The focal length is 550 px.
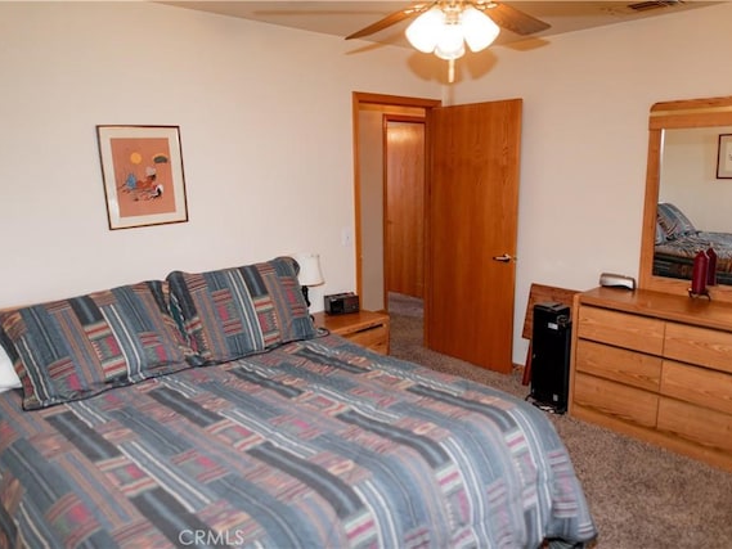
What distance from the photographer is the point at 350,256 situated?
4051 millimetres

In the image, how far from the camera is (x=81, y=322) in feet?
8.22

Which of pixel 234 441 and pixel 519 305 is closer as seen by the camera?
pixel 234 441

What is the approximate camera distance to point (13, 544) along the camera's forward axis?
69.6 inches

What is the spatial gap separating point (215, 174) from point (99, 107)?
696 mm

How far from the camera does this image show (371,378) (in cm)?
245

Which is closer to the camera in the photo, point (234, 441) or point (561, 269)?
point (234, 441)

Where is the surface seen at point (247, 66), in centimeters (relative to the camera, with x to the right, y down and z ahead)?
(-71, -125, 335)

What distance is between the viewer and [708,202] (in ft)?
10.4

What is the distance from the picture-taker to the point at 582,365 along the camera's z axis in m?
3.38

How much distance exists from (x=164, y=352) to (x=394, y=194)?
4461 mm

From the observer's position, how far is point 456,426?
77.3 inches

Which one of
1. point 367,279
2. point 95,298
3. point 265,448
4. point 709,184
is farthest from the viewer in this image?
point 367,279

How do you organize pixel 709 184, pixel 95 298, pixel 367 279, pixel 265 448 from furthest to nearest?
pixel 367 279, pixel 709 184, pixel 95 298, pixel 265 448

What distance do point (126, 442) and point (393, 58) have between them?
10.6 feet

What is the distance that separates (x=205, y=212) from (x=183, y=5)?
1127 mm

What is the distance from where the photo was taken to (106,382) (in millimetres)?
2427

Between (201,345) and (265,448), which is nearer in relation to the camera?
(265,448)

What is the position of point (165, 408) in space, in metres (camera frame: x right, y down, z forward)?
(-0.80, 0.54, 2.25)

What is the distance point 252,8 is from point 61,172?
1337 mm

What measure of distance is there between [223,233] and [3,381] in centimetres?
139

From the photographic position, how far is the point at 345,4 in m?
2.97

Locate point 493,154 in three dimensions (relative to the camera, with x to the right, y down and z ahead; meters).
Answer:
(0.93, -0.88, 4.04)
